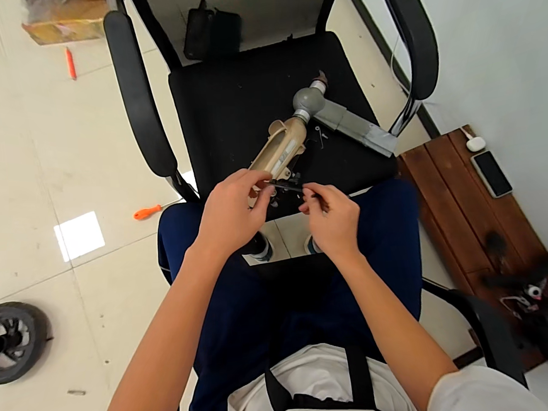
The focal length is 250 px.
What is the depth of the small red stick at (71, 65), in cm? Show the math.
Edge pixels: (67, 47), (74, 80)
Real size across the view ≈ 15.7 cm
Size in the image = √((74 − 67)² + (80 − 47)²) = 34 px
Depth = focal length × real size ÷ size in the image = 250 × 15.7 ÷ 34 = 115.4 cm
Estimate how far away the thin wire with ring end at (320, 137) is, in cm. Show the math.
Edge pixels: (316, 126), (323, 148)
Real size across the view ≈ 5.7 cm
Size in the image = √((323 − 316)² + (148 − 126)²) = 23 px
Depth = focal length × real size ÷ size in the image = 250 × 5.7 ÷ 23 = 62.0 cm
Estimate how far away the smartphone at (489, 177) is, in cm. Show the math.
Edge pixels: (478, 153), (504, 195)
Real size across the view ≈ 17.5 cm
Size in the image = √((504 − 478)² + (195 − 153)²) = 49 px
Depth = focal length × real size ÷ size in the image = 250 × 17.5 ÷ 49 = 89.3 cm
